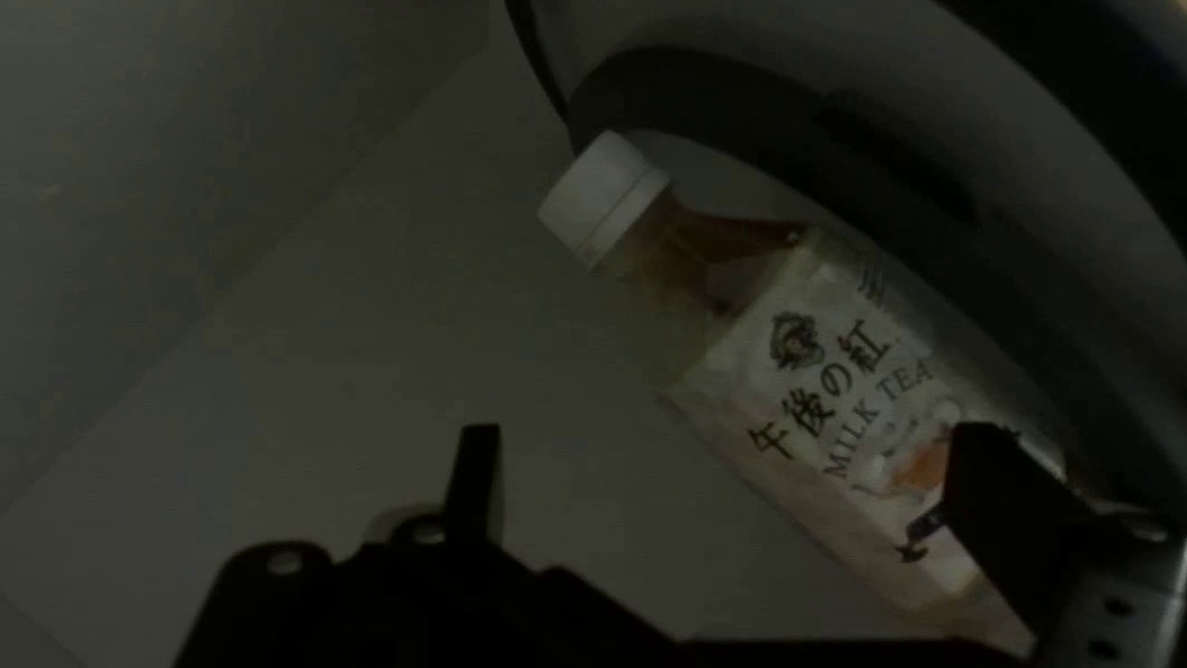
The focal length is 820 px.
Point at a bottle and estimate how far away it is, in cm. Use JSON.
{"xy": [790, 349], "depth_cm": 18.7}
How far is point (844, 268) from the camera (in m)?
0.192
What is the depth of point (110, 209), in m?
0.239
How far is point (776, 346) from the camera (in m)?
0.187
